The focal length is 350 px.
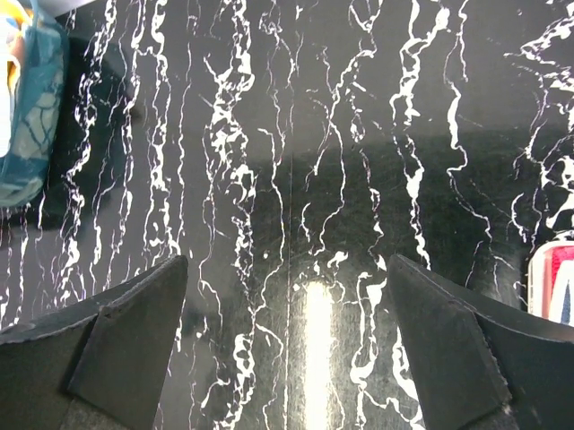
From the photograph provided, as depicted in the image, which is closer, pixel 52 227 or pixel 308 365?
pixel 308 365

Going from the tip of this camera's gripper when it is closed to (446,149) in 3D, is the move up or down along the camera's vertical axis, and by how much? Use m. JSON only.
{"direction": "up", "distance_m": 0.083}

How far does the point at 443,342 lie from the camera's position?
98 mm

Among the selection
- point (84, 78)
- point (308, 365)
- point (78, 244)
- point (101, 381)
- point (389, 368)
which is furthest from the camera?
point (84, 78)

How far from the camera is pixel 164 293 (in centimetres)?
12.3

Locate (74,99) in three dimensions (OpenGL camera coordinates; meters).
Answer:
(-0.346, 0.191, -0.558)

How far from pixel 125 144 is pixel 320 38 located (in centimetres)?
30.5

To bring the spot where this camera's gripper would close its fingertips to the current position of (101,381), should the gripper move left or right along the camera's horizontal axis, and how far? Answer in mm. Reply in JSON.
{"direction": "left", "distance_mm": 43}

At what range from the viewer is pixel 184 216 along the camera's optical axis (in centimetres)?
43.6

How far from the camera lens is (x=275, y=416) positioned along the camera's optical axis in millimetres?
357

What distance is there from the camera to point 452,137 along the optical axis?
12.53 inches

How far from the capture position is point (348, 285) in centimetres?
34.2

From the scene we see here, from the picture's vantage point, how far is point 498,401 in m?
0.072

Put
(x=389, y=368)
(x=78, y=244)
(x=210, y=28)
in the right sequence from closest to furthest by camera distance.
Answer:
1. (x=389, y=368)
2. (x=210, y=28)
3. (x=78, y=244)

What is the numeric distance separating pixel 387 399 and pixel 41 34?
65.7 centimetres

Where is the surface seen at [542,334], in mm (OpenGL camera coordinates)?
(49, -23, -68)

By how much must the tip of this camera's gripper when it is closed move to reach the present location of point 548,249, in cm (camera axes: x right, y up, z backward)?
(17.9, -0.2, -9.0)

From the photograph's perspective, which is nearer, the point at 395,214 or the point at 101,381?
the point at 101,381

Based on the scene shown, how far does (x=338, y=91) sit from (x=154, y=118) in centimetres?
26.0

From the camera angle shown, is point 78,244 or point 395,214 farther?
point 78,244

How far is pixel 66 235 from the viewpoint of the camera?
527 mm

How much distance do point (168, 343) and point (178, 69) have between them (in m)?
0.436

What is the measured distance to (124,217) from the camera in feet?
1.574

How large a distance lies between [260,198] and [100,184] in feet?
0.887

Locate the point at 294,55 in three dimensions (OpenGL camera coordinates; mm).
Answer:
(5, 186, -398)

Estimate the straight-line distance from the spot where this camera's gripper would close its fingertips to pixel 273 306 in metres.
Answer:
0.236

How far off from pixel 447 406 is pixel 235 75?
1.374 ft
